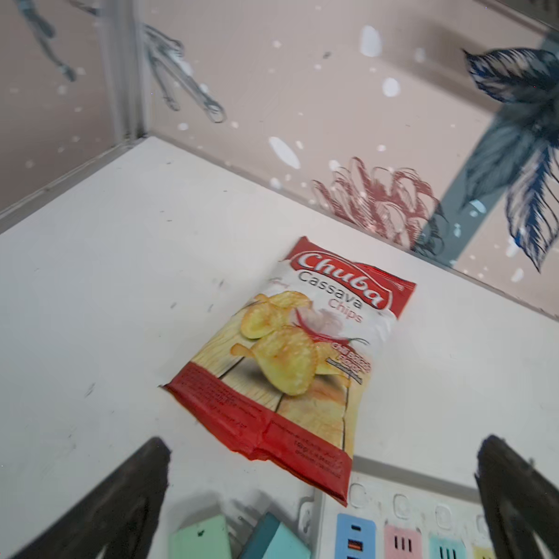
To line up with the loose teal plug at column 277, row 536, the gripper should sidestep left.
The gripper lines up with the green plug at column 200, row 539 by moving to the left.
